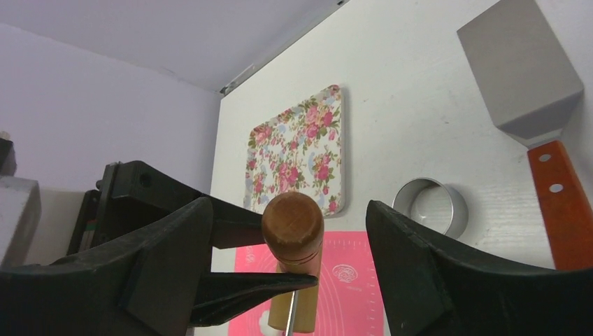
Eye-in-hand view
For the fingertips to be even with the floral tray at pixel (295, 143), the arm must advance 12.7 inches.
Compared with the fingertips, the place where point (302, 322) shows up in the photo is lower.
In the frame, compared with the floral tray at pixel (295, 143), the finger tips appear lower.
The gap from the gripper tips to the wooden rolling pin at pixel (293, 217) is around 0.7 inches.
